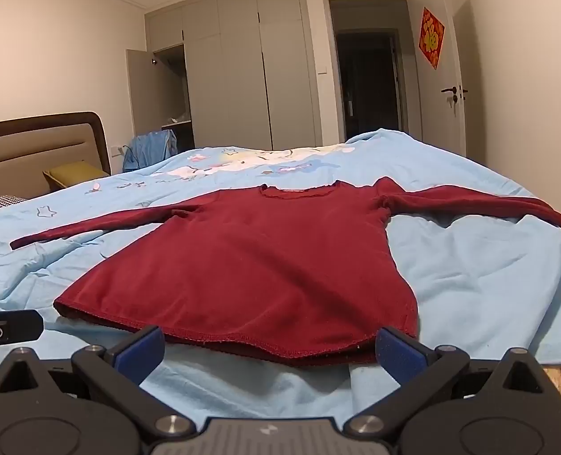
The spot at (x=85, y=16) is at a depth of 2.17 meters.
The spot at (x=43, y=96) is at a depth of 1.89 meters.
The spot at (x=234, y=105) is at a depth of 3.13 meters.
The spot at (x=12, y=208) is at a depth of 0.81 meters.
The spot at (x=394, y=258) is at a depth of 0.38 meters.
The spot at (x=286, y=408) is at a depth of 0.22 meters.
